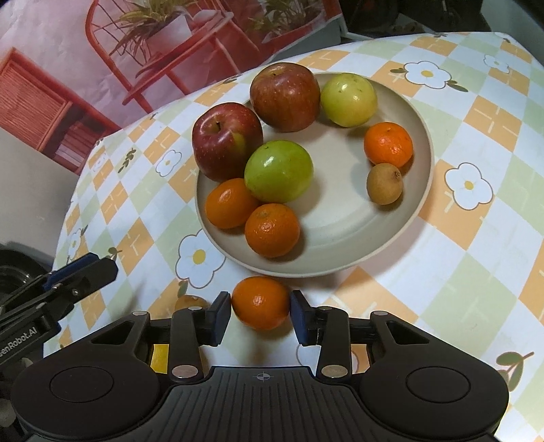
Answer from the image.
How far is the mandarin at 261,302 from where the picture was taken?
13.1 cm

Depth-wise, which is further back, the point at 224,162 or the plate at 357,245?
the point at 224,162

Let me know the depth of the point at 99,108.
57.5 cm

